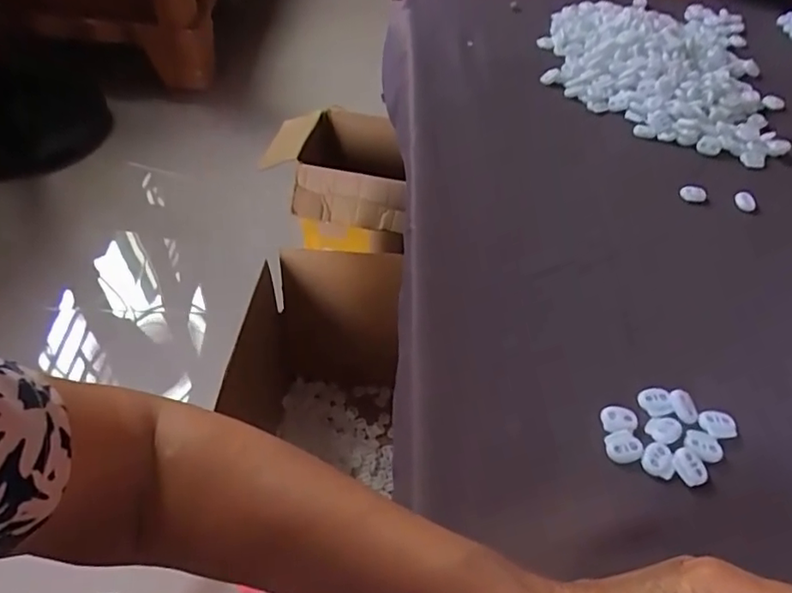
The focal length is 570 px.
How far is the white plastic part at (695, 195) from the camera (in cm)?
54.2
